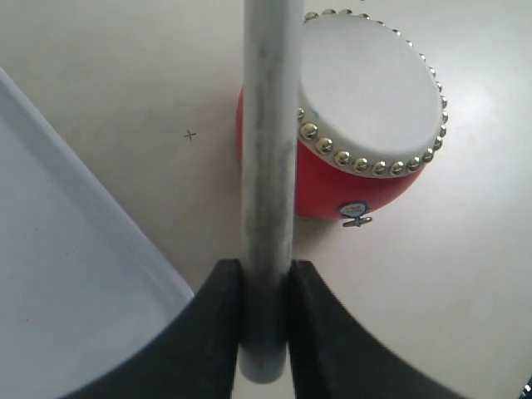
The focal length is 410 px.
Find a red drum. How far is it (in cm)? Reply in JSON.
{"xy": [371, 118], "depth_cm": 24.2}
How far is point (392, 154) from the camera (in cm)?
23.8
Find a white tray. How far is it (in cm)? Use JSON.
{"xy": [89, 290], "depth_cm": 25.3}
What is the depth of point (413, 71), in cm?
26.9
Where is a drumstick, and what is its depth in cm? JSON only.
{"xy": [272, 21], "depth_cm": 9.2}
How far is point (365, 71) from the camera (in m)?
0.256
